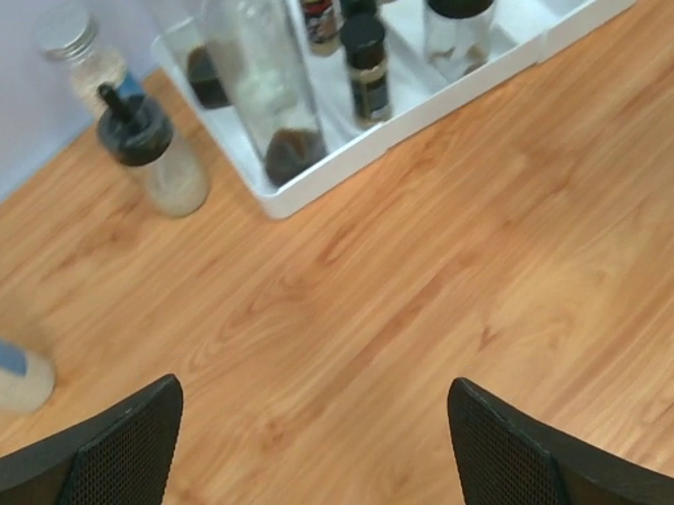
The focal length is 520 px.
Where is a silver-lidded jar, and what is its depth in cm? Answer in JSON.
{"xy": [460, 25], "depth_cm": 44.0}
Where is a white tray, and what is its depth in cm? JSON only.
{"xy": [536, 29], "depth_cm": 52.3}
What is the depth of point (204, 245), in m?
0.515
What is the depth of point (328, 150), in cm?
52.1
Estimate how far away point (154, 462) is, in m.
0.124
